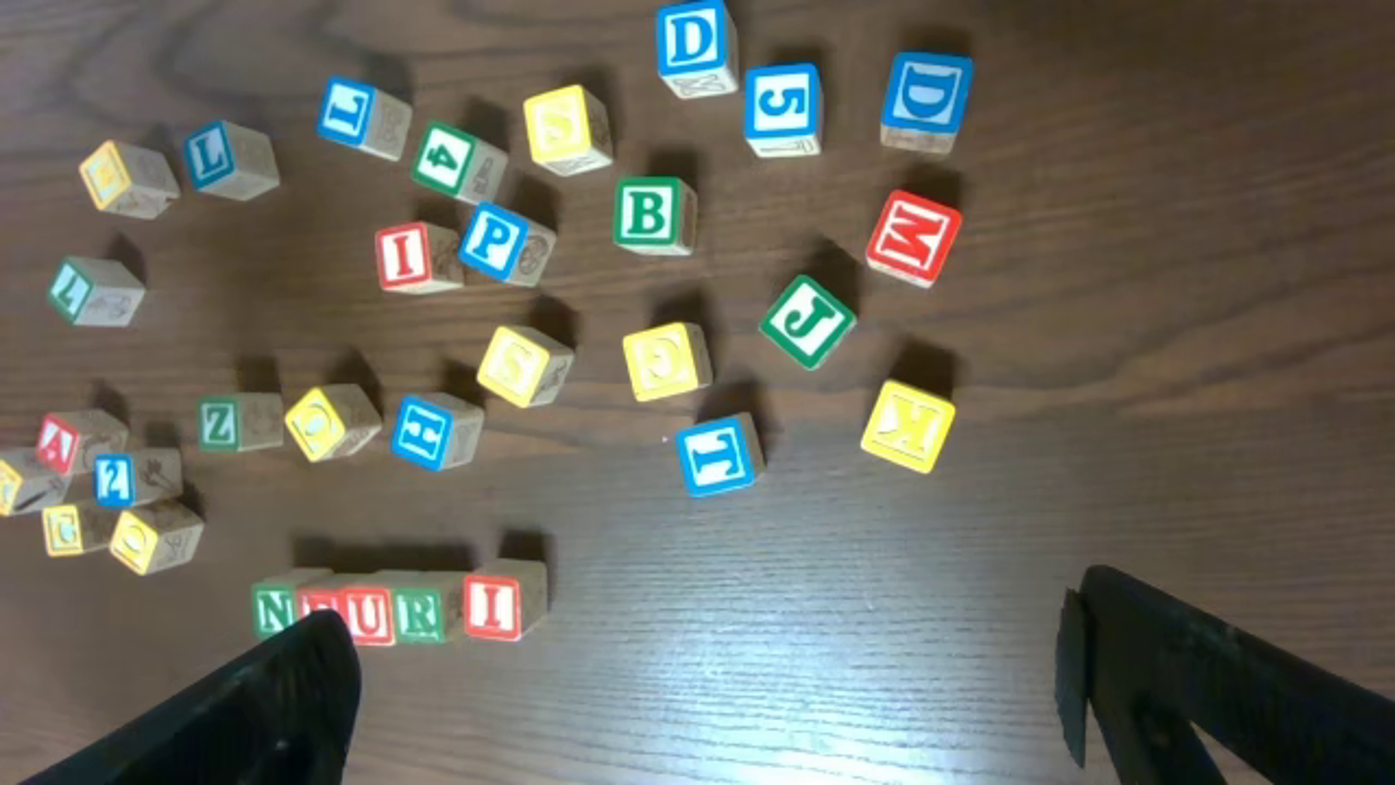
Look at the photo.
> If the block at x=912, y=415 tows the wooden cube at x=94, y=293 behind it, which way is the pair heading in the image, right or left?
right
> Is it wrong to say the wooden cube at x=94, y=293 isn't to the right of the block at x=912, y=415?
no
